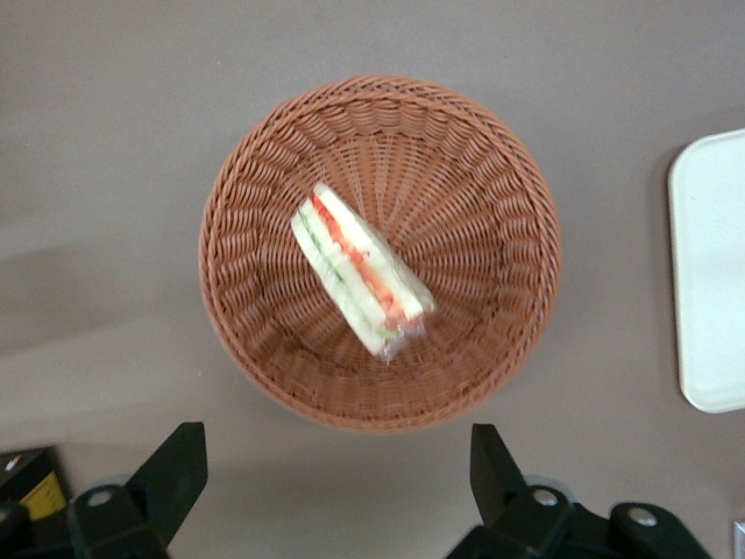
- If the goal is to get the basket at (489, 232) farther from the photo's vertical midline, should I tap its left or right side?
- left
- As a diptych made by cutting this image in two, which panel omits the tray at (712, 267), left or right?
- left
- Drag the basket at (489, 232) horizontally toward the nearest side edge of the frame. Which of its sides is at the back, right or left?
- left
